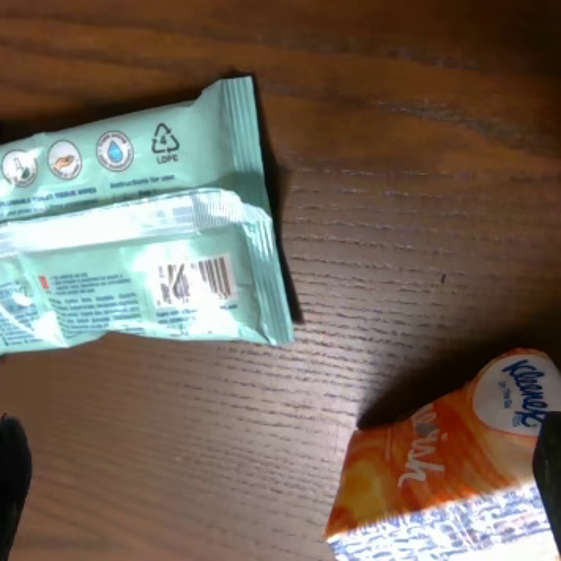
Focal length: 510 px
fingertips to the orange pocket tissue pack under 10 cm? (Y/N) Y.
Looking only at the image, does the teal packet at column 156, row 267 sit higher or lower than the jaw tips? Higher.
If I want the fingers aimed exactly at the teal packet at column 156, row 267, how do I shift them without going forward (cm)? Left 3.9 cm and up 0.3 cm.
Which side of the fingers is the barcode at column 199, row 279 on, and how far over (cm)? Left 2.4 cm.
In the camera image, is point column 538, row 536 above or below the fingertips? Below.
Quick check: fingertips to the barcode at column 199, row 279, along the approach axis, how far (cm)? 8.0 cm.
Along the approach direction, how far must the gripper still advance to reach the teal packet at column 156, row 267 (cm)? 8.2 cm.
